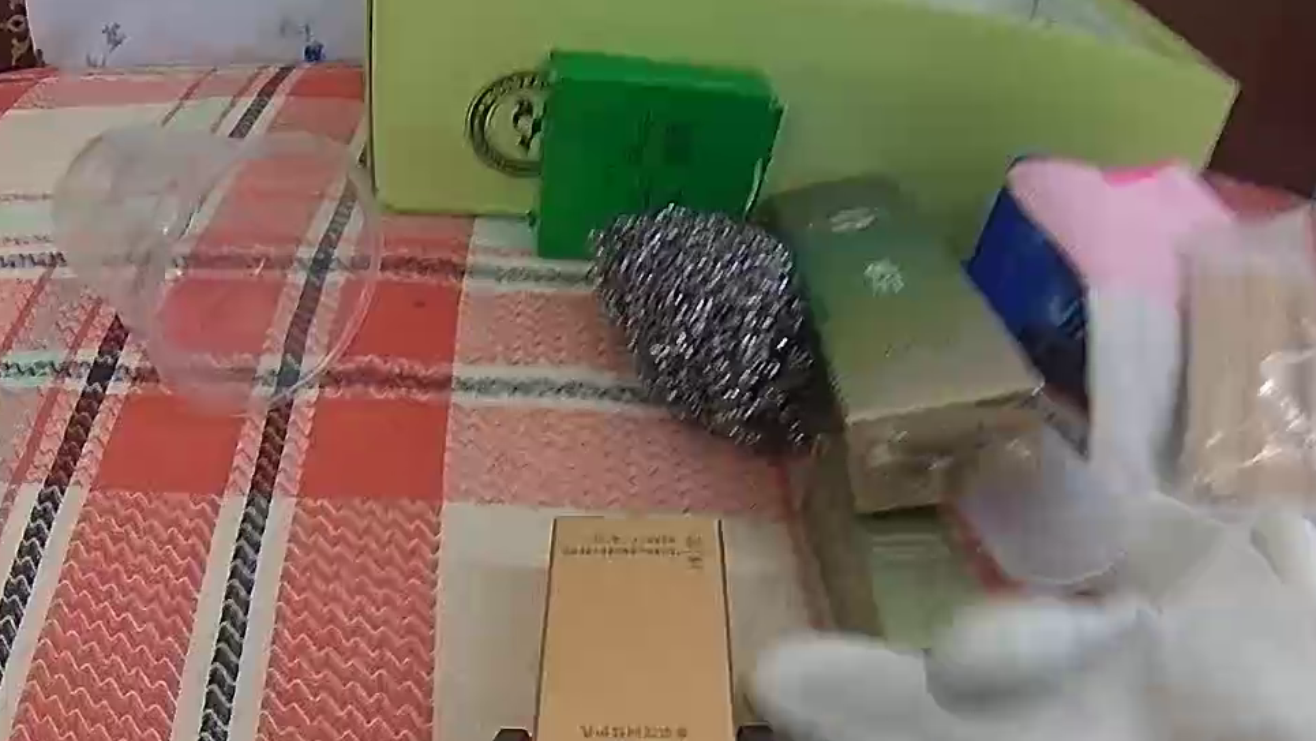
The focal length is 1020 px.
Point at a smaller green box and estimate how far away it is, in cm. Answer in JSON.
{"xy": [636, 137], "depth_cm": 26.5}
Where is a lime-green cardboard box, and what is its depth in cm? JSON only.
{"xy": [923, 51], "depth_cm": 26.7}
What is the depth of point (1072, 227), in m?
0.24
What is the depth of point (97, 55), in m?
0.38
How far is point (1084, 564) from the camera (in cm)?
17.4
